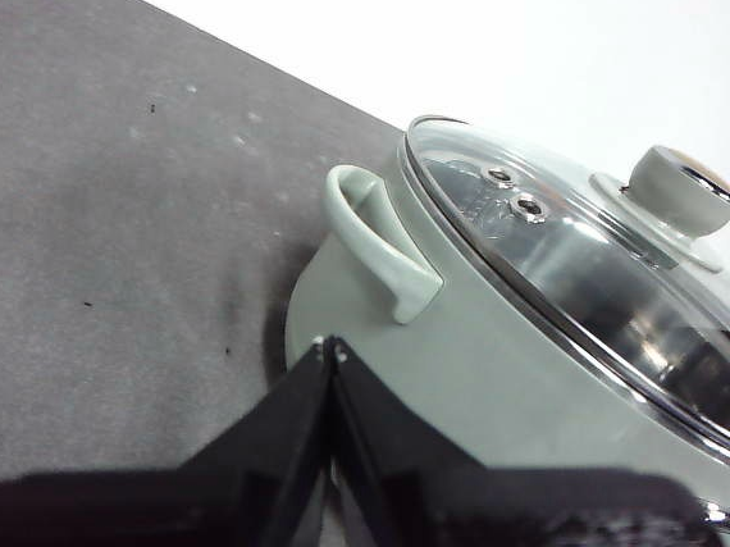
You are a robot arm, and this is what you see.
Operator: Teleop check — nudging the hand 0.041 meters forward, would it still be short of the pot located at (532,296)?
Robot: Yes.
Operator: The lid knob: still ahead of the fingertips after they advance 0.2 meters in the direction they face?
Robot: No.
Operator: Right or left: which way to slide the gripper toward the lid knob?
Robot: right
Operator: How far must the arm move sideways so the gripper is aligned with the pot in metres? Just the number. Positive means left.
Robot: -0.067
